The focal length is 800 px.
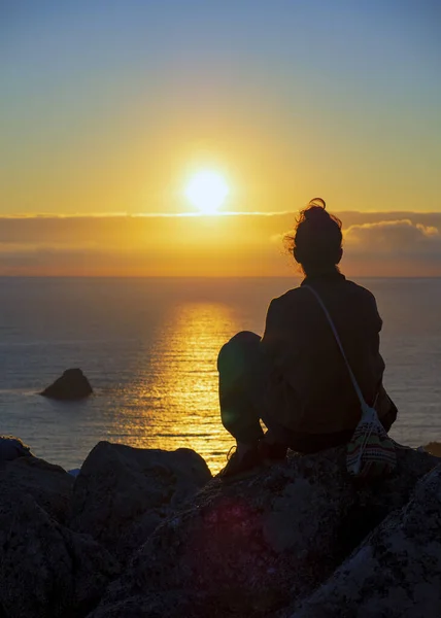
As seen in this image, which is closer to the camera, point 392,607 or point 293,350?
point 392,607

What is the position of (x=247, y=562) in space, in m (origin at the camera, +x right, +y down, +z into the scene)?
(0.20, 1.88, 5.95)

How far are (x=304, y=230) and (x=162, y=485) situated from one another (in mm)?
4666

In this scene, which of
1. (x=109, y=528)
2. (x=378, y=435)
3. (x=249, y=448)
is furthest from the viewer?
(x=109, y=528)

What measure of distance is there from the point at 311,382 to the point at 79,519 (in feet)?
12.8

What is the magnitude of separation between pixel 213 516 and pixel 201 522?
113mm

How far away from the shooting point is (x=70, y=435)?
2761 inches

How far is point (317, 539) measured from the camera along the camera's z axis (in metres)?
5.88

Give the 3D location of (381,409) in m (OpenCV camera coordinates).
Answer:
(1.29, 0.80, 6.44)

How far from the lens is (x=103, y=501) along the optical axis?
29.0 feet

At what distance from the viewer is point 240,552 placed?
6.00 m

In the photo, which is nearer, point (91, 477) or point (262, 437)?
point (262, 437)

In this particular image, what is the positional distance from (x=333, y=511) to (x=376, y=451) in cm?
59

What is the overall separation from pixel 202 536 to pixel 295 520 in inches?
29.9

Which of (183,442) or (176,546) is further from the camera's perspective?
(183,442)

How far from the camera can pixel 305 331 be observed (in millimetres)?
6082

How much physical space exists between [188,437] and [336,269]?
214ft

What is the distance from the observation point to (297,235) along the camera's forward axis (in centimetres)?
630

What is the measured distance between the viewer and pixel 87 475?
9.12 m

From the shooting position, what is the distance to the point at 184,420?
77.9 m

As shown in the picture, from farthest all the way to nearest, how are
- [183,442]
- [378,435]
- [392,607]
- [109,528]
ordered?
[183,442] > [109,528] > [378,435] > [392,607]

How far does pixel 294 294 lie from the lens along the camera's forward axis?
20.2 feet

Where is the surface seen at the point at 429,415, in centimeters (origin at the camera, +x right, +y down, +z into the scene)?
(1992, 1018, 7681)
